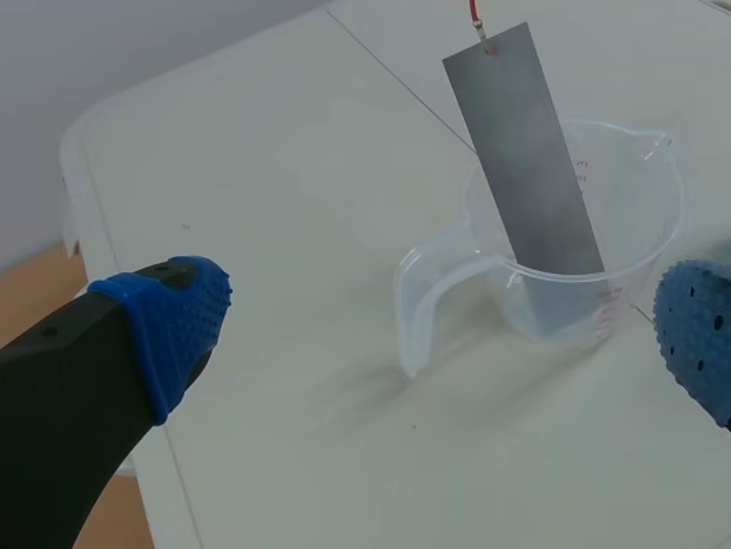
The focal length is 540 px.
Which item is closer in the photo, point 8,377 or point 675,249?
point 8,377

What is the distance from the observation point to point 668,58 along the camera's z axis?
1.303 feet

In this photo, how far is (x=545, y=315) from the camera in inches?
10.23

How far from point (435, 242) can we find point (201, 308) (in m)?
0.24

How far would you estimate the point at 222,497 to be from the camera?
10.58 inches

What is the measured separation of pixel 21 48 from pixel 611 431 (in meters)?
0.63

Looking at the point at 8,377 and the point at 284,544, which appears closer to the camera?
the point at 8,377

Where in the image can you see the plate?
(526, 186)

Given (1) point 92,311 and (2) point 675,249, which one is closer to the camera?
(1) point 92,311

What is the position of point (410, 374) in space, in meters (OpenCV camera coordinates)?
(0.024, 0.053, 0.289)

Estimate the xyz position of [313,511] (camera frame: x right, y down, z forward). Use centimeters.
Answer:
(-2.4, 11.1, 25.7)

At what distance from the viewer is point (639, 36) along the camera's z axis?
0.42 m

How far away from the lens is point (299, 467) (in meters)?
0.27

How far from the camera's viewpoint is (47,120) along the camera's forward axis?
0.61 meters

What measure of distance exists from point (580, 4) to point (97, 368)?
1.650 feet

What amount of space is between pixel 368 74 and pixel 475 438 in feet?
1.02

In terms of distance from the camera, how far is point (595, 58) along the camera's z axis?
0.41 metres

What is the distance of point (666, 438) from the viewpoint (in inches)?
9.69
